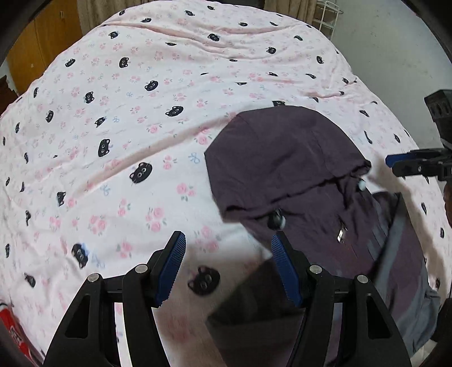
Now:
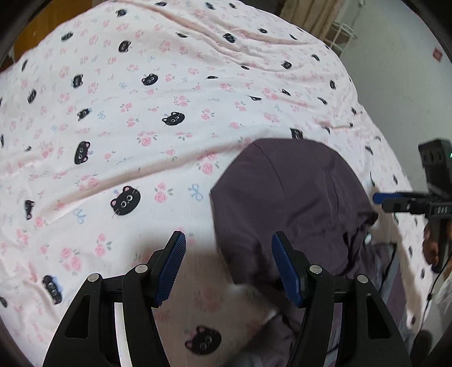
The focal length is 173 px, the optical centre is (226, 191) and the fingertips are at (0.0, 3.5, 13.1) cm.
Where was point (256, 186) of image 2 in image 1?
[237, 143]
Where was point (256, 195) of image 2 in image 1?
[238, 150]
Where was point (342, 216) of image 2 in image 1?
[330, 165]
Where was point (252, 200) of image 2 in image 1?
[236, 154]
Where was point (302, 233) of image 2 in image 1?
[287, 179]
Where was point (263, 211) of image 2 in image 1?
[246, 161]
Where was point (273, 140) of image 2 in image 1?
[254, 110]
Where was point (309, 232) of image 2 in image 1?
[294, 178]
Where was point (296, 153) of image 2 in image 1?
[275, 116]
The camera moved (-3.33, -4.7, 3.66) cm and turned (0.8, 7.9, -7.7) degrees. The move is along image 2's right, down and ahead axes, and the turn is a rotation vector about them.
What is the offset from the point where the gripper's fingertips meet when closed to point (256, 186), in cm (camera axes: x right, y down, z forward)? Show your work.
In image 1: (237, 143)
Lens distortion: small
With the camera's turn undone = (237, 143) rotated by (-0.8, -7.9, 7.7) degrees = (219, 146)
Disparity in y = 146 - 186 = -40 px
Pixels from centre = 146 - 191 = -45 px
Depth = (focal length * move down - pixels from centre * move ahead) / disparity = (173 * (-4.7) - (-45) * 3.66) / (-40) = (-813.1 - (-164.7)) / (-40) = -648.4 / (-40) = 16.2 cm
Right of the camera = (x - centre x) * depth / focal length = (256 - 226) * 16.2 / 173 = 2.8 cm
Down from the camera = (y - centre y) * depth / focal length = (186 - 191) * 16.2 / 173 = -0.5 cm
Offset = (right, down, depth) - fingertips = (2.8, -0.5, 16.2) - (0.0, 3.5, 13.1) = (2.8, -4.0, 3.1) cm
Between the fingers? no
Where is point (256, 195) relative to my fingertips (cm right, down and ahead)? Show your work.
In image 1: (238, 150)
Lens distortion: small
With the camera's turn undone = (238, 150) rotated by (-0.8, -7.9, 7.7) degrees = (219, 153)
Disparity in y = 153 - 195 = -42 px
Pixels from centre = 153 - 191 = -38 px
Depth = (focal length * move down - pixels from centre * move ahead) / disparity = (173 * (-4.7) - (-38) * 3.66) / (-42) = (-813.1 - (-139.08)) / (-42) = -674.02 / (-42) = 16.0 cm
Right of the camera = (x - centre x) * depth / focal length = (256 - 226) * 16.0 / 173 = 2.8 cm
Down from the camera = (y - centre y) * depth / focal length = (195 - 191) * 16.0 / 173 = 0.4 cm
Offset = (right, down, depth) - fingertips = (2.8, 0.4, 16.0) - (0.0, 3.5, 13.1) = (2.8, -3.1, 2.9) cm
Between the fingers? no
